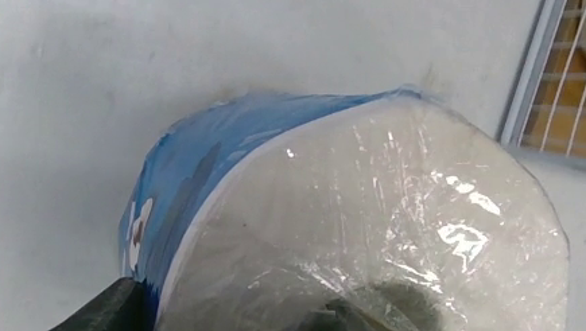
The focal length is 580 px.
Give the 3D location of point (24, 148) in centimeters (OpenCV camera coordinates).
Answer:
(-9.2, -0.6, 19.6)

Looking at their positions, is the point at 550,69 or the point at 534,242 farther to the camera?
the point at 550,69

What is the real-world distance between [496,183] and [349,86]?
0.109 metres

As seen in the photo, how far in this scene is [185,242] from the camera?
11.2 cm

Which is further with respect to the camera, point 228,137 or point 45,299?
point 45,299

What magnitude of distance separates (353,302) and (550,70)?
17.5 cm

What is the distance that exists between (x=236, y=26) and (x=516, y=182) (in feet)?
0.393

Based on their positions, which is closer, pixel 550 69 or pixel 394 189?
pixel 394 189

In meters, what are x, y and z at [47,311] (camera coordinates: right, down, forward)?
(-0.091, 0.054, 0.206)

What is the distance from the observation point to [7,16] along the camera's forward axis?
18.8 centimetres

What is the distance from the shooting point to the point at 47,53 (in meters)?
0.194

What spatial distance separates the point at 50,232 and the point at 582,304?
25.9 cm

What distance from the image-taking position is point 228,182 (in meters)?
0.114

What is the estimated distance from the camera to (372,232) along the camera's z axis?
0.409ft

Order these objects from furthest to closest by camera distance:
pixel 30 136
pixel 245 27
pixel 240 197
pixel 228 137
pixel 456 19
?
1. pixel 456 19
2. pixel 245 27
3. pixel 30 136
4. pixel 228 137
5. pixel 240 197

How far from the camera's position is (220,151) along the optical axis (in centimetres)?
13.4

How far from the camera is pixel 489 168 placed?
134 millimetres

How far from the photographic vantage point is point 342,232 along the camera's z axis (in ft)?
0.401

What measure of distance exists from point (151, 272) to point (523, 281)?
88mm

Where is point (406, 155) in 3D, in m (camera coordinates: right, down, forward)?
(0.024, -0.002, 0.126)

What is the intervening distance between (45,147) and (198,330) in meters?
0.115

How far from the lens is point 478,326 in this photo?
0.139m

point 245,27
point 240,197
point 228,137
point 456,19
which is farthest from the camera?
point 456,19
